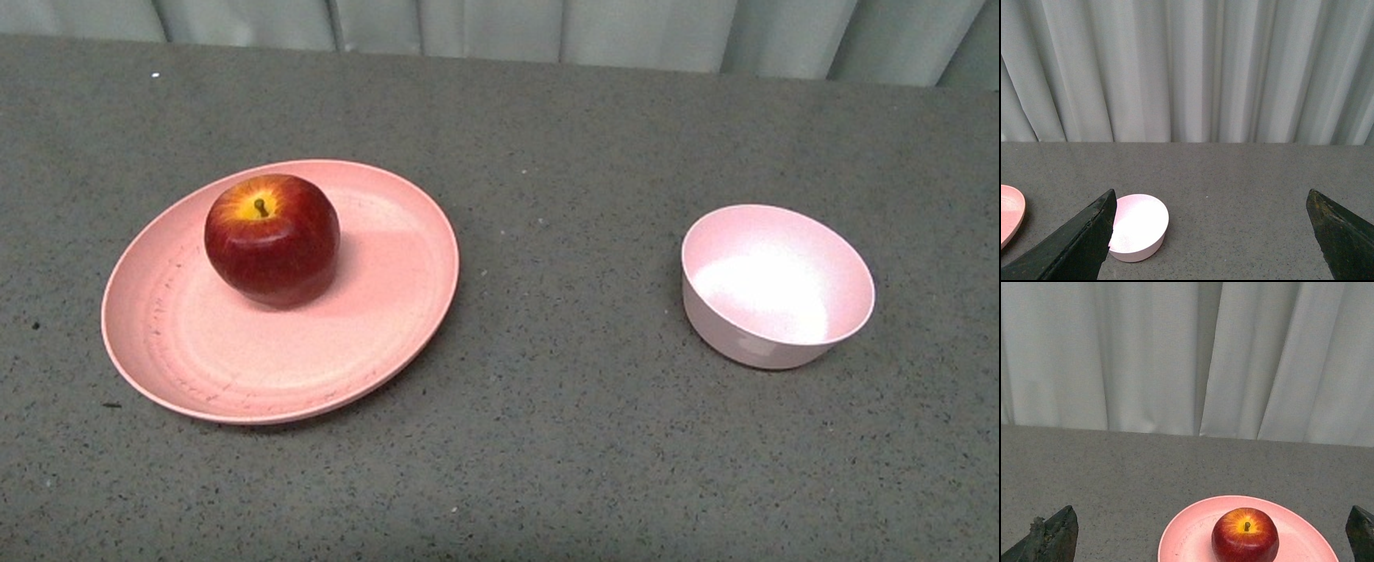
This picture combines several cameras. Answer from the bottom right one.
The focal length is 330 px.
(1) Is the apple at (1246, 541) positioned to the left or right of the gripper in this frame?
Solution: Right.
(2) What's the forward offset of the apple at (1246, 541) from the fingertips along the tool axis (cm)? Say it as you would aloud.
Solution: Nineteen centimetres.
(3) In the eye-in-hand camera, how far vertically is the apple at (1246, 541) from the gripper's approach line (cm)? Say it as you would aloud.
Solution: Down twenty centimetres.
